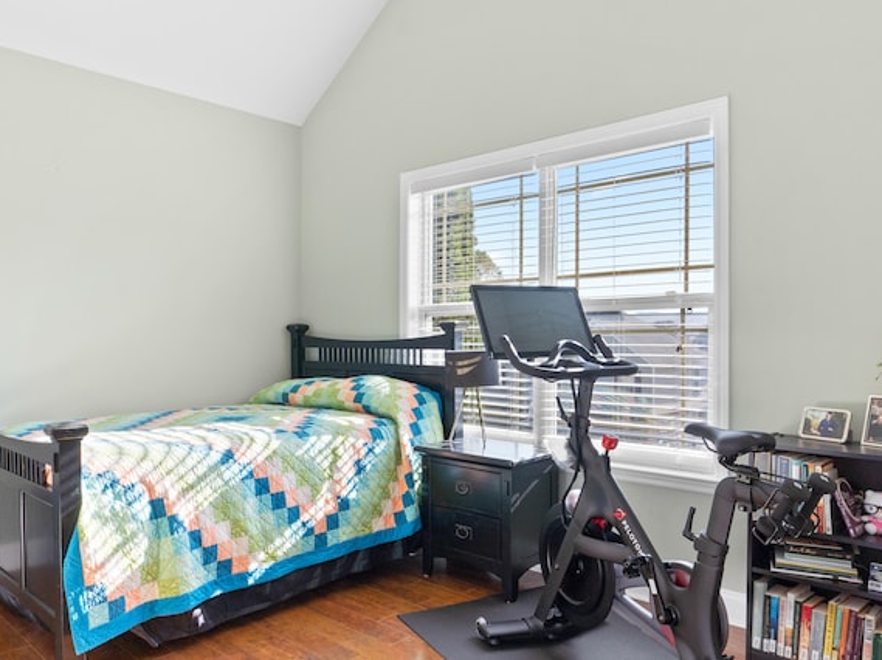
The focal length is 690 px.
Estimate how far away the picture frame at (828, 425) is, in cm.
229.4
